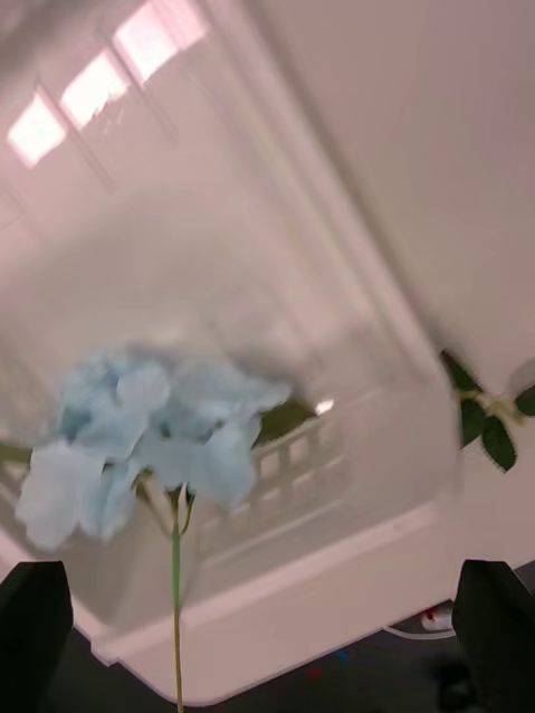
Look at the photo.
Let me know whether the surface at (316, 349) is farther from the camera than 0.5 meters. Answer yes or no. No
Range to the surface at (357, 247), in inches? Around 10.7 inches.
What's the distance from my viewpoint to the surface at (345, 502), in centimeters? 25.6 centimeters or so.
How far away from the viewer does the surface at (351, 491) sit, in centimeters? Around 26.0 centimeters.
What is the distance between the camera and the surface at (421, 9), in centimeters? Depth: 24.7 centimeters.
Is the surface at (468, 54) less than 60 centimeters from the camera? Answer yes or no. Yes
